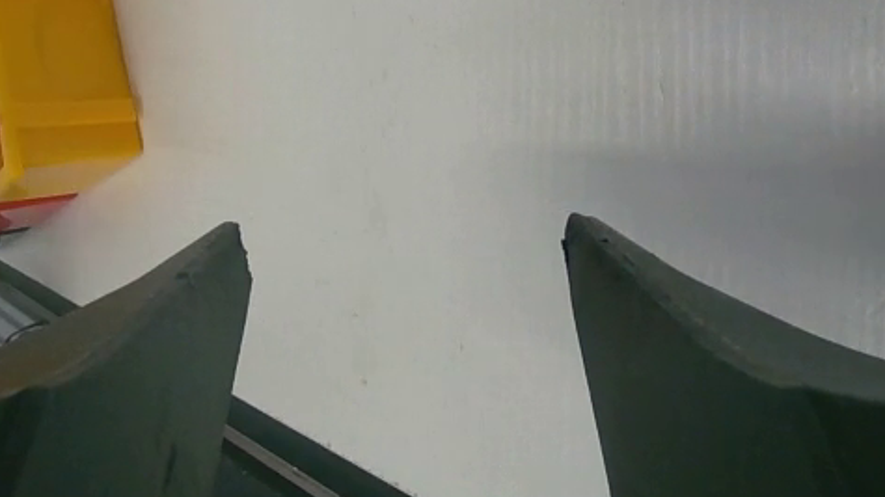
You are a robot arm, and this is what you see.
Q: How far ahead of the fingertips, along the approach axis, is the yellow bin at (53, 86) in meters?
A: 0.208 metres.
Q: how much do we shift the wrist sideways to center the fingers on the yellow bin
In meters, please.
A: Left: 0.205 metres.
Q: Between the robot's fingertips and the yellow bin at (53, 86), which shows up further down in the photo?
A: The robot's fingertips.
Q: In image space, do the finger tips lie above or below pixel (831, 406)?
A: Above.
